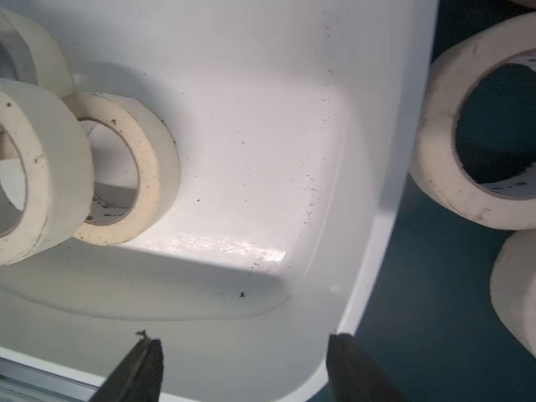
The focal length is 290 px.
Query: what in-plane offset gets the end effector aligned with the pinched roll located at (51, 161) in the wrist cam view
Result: Needs 11.8 centimeters left and 2.9 centimeters up to point at the pinched roll located at (51, 161).
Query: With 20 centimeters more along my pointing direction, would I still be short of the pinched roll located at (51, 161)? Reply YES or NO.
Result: NO
